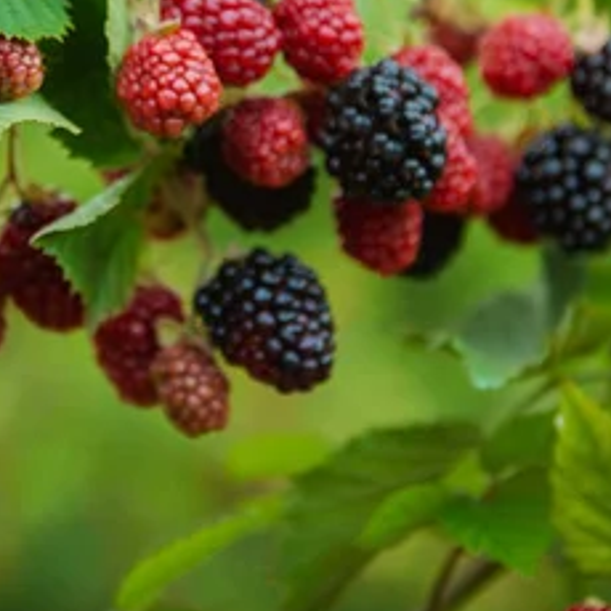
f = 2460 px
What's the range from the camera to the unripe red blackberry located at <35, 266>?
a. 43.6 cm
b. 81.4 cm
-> a
